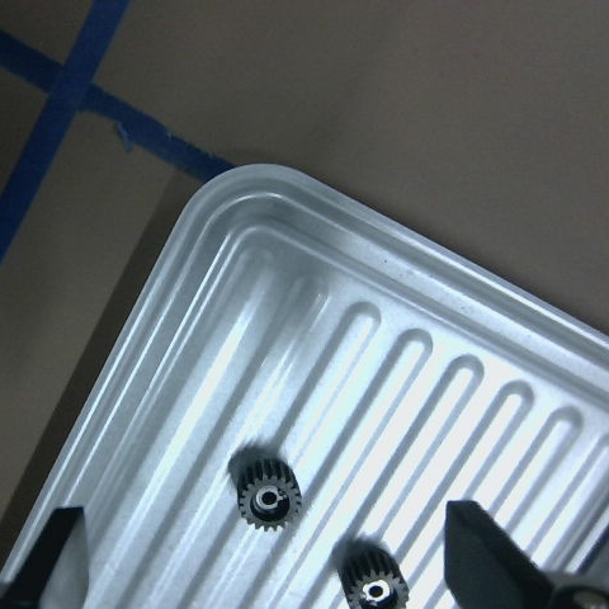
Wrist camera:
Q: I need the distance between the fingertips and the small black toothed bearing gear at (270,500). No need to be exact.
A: 45 mm.
